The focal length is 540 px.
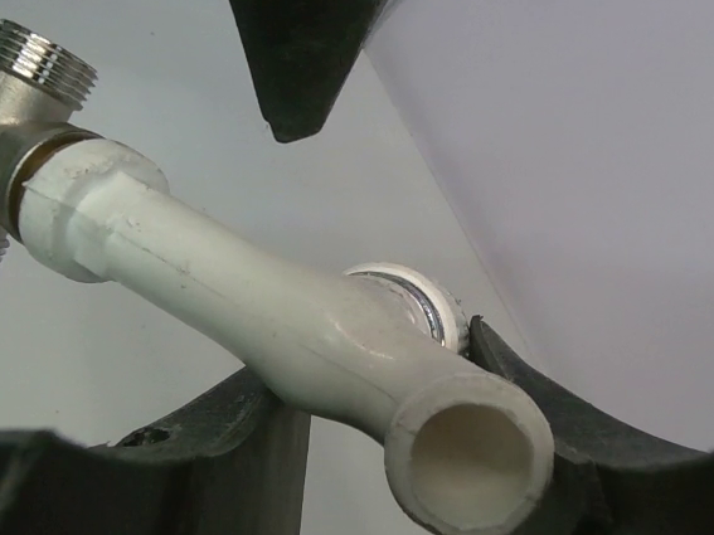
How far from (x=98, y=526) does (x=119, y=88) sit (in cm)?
54.2

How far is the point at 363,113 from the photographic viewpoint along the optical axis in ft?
2.574

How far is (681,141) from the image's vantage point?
61.5cm

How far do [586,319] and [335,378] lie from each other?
69.4 cm

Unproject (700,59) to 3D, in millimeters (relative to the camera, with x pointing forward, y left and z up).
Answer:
(598, -400, 242)

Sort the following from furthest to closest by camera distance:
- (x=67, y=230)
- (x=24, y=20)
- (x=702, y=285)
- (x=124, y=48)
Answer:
1. (x=702, y=285)
2. (x=124, y=48)
3. (x=24, y=20)
4. (x=67, y=230)

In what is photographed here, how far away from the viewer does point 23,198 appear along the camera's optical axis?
9.9cm

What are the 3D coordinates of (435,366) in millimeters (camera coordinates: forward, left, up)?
(78, -11, -14)

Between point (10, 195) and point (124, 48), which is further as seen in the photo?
point (124, 48)

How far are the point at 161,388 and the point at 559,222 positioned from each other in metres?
0.552

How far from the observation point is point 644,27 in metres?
0.638

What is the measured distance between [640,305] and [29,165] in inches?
27.29

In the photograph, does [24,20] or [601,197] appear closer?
[24,20]

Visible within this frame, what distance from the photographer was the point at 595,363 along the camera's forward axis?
0.693 metres

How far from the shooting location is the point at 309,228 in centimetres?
56.9

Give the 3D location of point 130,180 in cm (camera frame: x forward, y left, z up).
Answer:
(10.1, 4.1, 1.6)

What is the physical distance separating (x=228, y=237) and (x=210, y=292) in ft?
0.036

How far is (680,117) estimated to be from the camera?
2.020ft

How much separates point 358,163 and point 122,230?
0.622 metres

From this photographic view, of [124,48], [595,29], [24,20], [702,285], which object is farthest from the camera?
[595,29]

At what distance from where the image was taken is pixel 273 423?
0.295ft

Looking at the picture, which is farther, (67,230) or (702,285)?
(702,285)

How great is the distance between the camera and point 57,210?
97 millimetres
